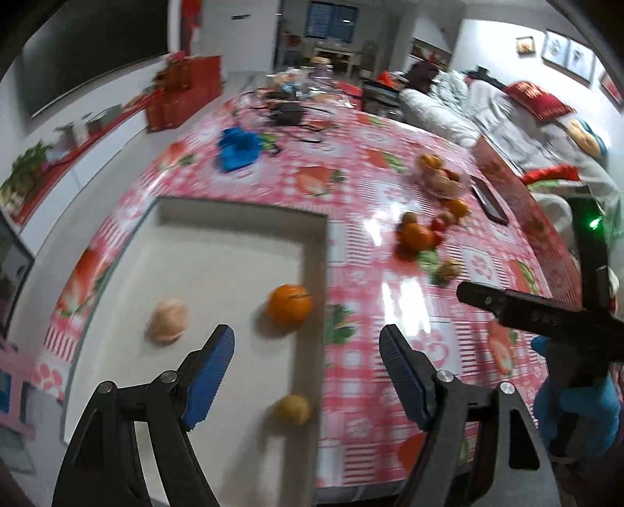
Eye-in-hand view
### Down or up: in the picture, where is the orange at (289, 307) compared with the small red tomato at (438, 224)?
down

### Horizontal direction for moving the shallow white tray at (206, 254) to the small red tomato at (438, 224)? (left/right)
right

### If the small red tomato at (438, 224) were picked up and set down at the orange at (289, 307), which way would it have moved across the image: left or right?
left

